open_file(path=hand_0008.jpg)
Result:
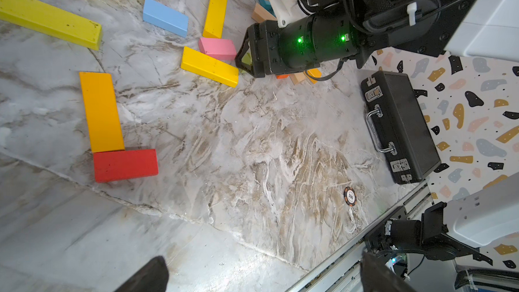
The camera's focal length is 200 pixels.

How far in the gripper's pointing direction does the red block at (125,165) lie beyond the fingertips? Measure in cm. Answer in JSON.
{"value_cm": 13.1}
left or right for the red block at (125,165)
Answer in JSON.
{"value": "left"}
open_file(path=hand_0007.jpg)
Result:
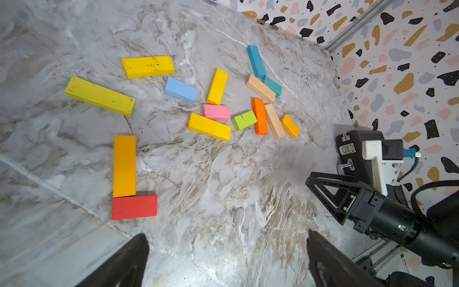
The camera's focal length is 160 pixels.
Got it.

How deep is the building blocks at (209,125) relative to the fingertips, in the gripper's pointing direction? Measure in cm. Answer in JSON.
{"value_cm": 25.8}
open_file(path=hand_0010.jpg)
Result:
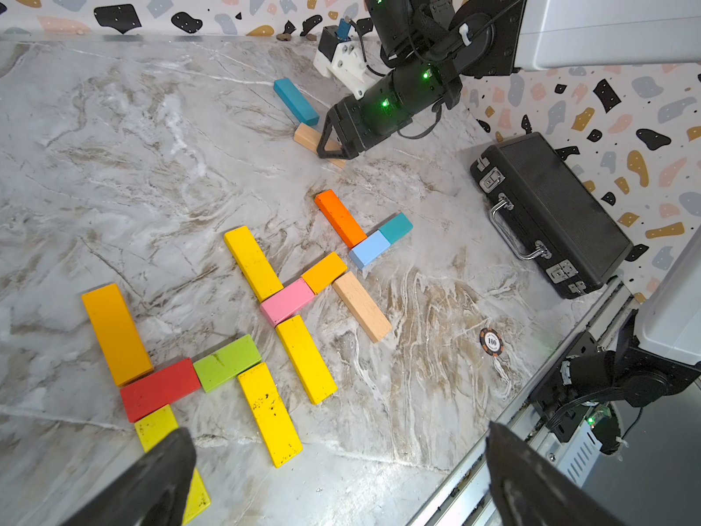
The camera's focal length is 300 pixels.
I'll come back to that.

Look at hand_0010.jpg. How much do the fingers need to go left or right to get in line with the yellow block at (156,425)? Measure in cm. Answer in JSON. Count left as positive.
{"left_cm": 16.1}
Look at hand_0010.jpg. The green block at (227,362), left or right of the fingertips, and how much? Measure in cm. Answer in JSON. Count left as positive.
{"left_cm": 11.3}
